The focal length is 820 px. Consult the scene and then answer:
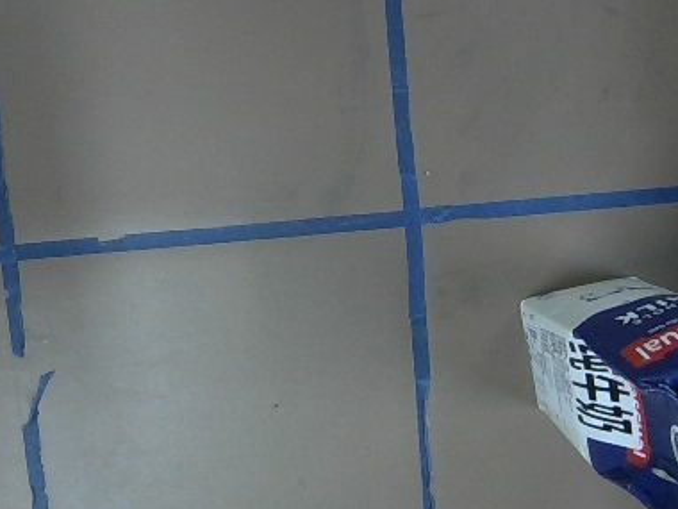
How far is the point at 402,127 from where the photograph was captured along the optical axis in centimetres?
49.7

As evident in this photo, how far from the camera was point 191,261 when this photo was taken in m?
0.507

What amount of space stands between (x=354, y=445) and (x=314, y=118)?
0.671 ft

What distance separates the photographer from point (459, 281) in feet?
1.665

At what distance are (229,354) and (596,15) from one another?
0.997ft

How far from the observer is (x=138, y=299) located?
51.0 cm

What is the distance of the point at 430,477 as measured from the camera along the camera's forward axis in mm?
522

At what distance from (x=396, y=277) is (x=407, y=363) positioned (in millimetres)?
54

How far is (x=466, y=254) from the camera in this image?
505mm

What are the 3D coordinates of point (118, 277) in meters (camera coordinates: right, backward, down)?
(-0.134, -0.509, 0.014)

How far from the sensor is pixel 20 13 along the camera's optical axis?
0.491m

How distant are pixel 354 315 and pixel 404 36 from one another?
171 millimetres

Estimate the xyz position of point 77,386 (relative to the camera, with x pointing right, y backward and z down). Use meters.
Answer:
(-0.161, -0.517, 0.081)

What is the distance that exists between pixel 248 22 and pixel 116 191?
128 millimetres

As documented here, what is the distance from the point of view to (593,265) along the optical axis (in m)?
0.506

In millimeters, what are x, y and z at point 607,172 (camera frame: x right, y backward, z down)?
(165, -499, -50)

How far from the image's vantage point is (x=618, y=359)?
353 mm

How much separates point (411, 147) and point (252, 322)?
14.5cm

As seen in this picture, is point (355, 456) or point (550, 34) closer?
point (550, 34)
